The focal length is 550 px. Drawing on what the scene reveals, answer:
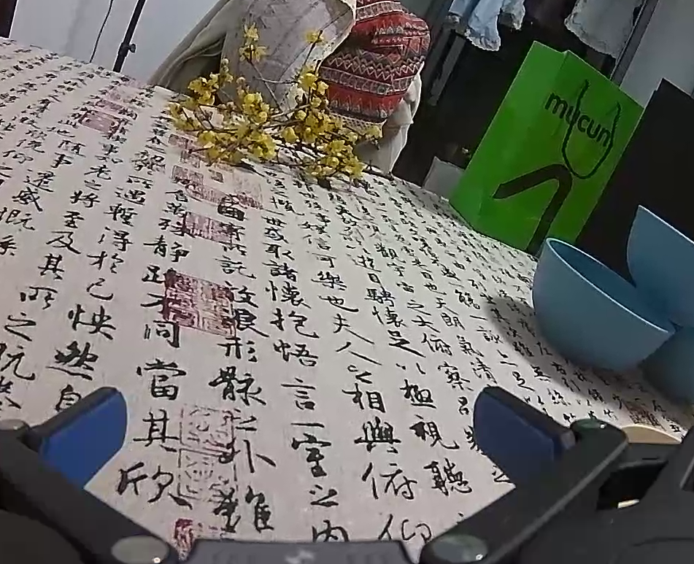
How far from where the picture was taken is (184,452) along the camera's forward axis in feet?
0.619

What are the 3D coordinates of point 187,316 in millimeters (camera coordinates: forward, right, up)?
(263, -78, -17)

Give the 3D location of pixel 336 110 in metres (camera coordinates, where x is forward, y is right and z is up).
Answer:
(1.165, -0.021, 0.377)

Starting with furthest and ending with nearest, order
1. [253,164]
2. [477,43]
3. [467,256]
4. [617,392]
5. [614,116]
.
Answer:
[477,43], [614,116], [467,256], [253,164], [617,392]

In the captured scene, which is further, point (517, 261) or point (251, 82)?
point (251, 82)

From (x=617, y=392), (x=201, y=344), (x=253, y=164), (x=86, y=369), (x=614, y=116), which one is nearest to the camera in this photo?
(x=86, y=369)

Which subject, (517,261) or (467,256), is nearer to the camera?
(467,256)

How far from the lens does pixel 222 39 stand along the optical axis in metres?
1.125

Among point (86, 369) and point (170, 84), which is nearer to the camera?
point (86, 369)

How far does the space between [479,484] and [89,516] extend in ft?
0.736

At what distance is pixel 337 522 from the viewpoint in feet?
0.633

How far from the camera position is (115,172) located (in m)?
0.368

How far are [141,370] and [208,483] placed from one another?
0.196 ft

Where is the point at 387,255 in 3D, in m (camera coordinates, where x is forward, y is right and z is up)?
(0.479, 0.036, 0.023)

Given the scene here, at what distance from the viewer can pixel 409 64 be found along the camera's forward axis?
118.7 cm

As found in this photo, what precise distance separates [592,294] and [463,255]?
0.659 ft

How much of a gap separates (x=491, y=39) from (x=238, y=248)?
2.673 metres

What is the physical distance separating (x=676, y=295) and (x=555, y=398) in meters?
0.178

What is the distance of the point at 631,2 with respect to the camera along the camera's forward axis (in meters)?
2.586

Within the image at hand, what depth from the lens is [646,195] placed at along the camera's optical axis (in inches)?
28.04

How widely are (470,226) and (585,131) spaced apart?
212mm

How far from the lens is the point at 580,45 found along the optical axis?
2870 mm

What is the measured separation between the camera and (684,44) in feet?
7.450
